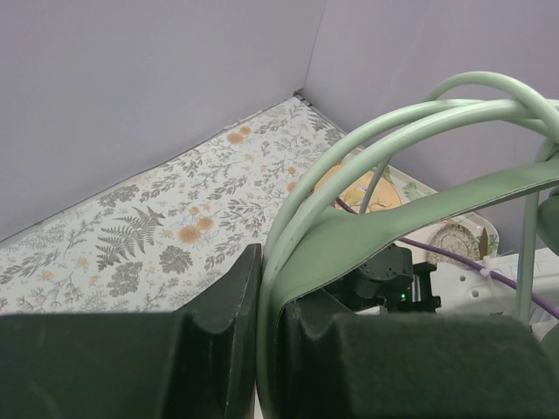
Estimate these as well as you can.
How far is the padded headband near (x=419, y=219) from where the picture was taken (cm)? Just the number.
10.0
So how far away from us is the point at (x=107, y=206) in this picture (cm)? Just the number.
68.1
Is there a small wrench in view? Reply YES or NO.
NO
